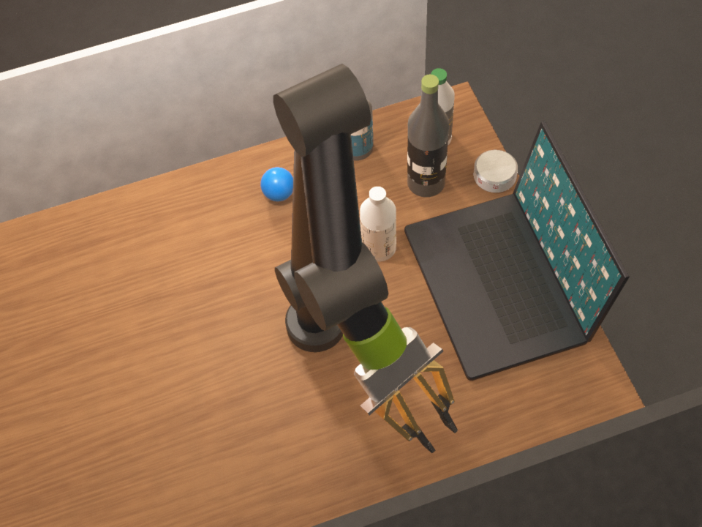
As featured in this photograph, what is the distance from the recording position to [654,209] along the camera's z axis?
2845 mm

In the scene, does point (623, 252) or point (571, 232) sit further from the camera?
point (623, 252)

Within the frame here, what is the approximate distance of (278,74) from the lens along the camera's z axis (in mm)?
2441

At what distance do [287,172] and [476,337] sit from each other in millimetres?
491

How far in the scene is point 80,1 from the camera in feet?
10.895

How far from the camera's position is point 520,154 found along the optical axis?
2956 millimetres

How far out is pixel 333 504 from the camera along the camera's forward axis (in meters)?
1.806

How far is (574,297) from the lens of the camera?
1944mm

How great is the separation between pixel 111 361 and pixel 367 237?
1.703 ft

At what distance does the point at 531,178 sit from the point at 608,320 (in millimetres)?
790

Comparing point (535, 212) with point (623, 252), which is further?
point (623, 252)

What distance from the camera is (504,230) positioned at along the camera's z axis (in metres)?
2.061

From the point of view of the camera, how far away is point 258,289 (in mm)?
2028

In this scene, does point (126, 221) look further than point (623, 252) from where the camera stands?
No

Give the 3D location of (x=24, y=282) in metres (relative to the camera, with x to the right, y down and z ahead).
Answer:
(-0.622, 0.037, 2.055)

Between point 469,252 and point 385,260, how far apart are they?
6.34 inches

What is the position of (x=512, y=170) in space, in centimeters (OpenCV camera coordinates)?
(31.6, -18.2, 210.6)
